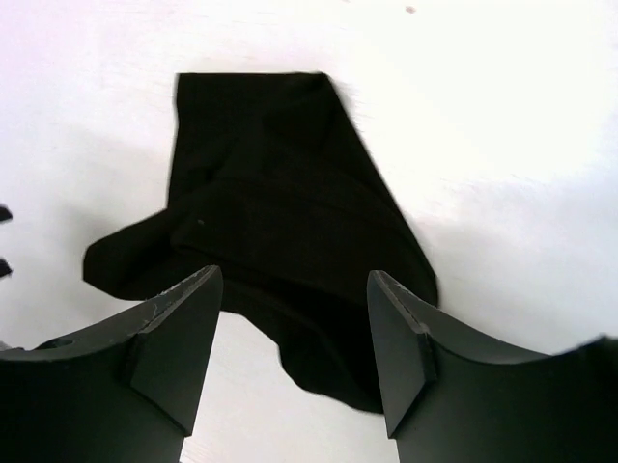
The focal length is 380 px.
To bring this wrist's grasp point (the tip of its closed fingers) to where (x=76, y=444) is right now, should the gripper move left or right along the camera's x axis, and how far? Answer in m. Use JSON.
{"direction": "left", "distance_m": 0.034}

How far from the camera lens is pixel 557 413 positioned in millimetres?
44

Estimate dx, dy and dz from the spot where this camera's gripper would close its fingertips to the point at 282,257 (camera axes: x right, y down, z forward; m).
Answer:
(-0.015, -0.001, 0.150)

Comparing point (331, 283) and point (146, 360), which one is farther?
point (331, 283)

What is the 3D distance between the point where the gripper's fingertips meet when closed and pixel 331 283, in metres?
0.145

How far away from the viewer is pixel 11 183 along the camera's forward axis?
505mm

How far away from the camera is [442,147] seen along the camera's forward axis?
28.5 cm

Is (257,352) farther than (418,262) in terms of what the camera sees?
Yes

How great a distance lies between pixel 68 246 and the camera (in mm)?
466

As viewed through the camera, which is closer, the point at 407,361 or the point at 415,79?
the point at 407,361

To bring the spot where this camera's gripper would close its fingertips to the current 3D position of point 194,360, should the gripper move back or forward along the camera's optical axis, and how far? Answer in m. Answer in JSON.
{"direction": "back", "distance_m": 0.028}

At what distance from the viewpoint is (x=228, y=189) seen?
12.36 inches

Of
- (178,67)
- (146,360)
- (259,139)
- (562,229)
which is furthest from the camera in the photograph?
(178,67)

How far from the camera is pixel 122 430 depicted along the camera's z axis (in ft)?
0.247

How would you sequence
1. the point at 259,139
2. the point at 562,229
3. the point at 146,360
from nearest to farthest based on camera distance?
the point at 146,360 → the point at 562,229 → the point at 259,139

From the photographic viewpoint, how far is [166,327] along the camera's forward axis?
97 millimetres

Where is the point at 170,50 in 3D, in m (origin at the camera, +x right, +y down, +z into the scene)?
(-0.143, -0.192, 0.385)

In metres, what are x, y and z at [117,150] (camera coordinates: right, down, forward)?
(-0.217, -0.097, 0.423)

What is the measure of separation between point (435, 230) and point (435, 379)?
0.231 m

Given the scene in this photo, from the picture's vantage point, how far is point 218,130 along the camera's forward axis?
1.174 feet

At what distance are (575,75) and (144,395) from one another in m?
0.306

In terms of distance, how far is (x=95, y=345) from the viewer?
0.074 metres

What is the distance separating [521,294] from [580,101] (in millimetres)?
136

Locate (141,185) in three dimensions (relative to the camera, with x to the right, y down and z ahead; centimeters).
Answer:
(-18.4, -5.6, 41.2)

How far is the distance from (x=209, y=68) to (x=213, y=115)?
0.049 metres

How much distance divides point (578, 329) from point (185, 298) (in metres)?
0.269

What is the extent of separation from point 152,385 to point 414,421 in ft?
0.205
